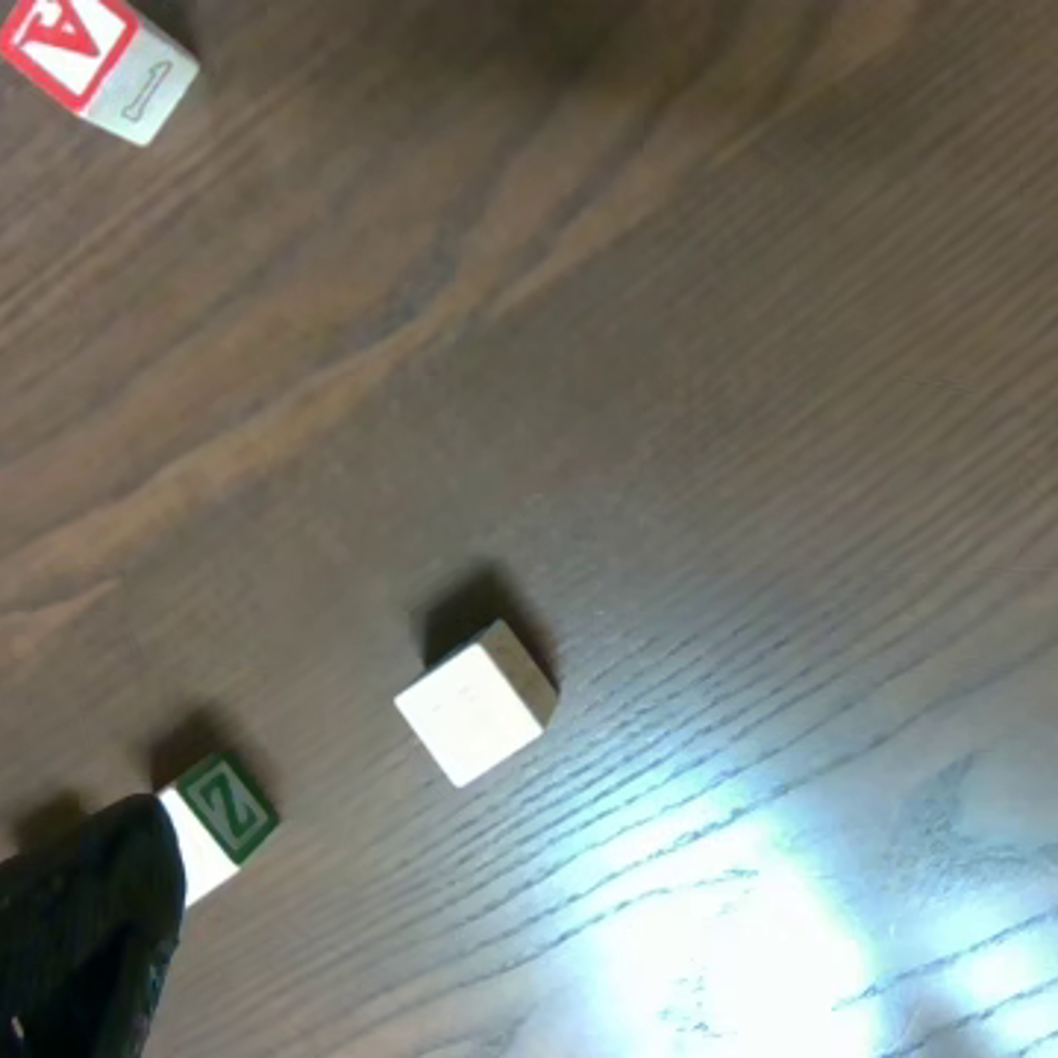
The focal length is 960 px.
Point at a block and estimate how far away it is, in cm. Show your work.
Pixel: (483, 695)
Edge pixels: (424, 745), (536, 665)
Size in the image = sqrt((536 - 424)**2 + (745 - 665)**2) = 138 px
True size ~ 3.8 cm
Depth = focal length * true size / size in the image = 960 * 3.8 / 138 = 26.4 cm
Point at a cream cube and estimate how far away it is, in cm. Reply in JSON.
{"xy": [98, 57], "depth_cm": 24.3}
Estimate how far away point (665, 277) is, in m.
0.269
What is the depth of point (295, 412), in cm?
28.0
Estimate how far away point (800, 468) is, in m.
0.272
